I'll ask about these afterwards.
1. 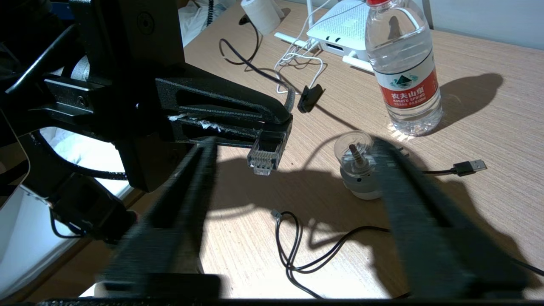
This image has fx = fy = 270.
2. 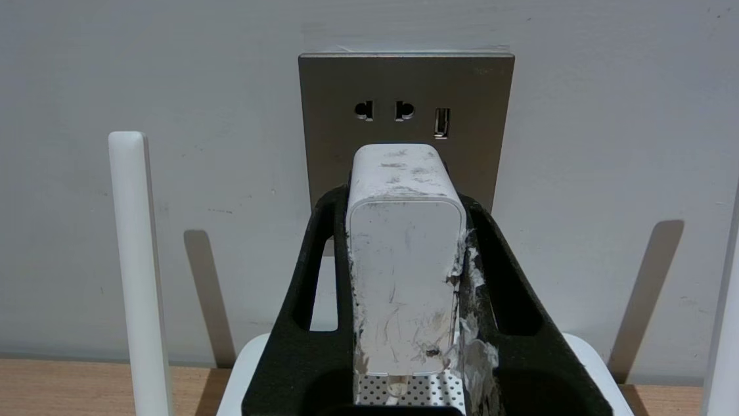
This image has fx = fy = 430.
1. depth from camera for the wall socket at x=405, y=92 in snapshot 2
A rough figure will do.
20 cm
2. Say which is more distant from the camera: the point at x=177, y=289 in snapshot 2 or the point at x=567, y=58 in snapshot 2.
the point at x=177, y=289 in snapshot 2
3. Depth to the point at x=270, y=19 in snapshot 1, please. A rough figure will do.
77 cm
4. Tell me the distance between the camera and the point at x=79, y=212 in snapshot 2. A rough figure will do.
25 cm
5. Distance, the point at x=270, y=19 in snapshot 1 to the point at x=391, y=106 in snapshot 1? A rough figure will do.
56 cm
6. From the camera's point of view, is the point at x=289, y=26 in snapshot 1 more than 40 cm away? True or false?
true
